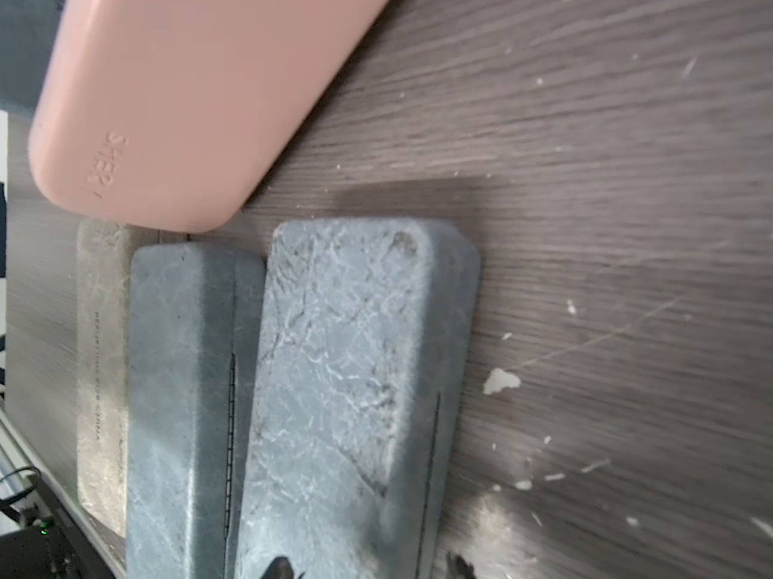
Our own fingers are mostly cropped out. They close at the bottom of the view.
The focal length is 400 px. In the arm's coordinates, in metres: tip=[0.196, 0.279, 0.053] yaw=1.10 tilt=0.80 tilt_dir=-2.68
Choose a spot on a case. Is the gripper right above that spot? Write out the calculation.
Case: at (351, 419)
Where the gripper would land: (465, 516)
Error right in the image ≈ -0.017 m
Error up in the image ≈ 0.032 m
Image right, in the arm's axes = (cos(yaw), sin(yaw)) = (cos(1.10), sin(1.10)) = (0.454, 0.891)
Image up, in the arm's axes = (-sin(yaw), cos(yaw)) = (-0.891, 0.454)
Move = error right × image right + error up × image up = -0.017 × (0.454, 0.891) + 0.032 × (-0.891, 0.454) = (-0.036, -0.001) m
New position = tip + move = (0.196, 0.279) + (-0.036, -0.001) = (0.160, 0.278) m
Length of the move = √((-0.036)² + (-0.001)²) = 0.036 m
Lined up (within 0.02 m)? 0.036 ≥ 0.02, so no
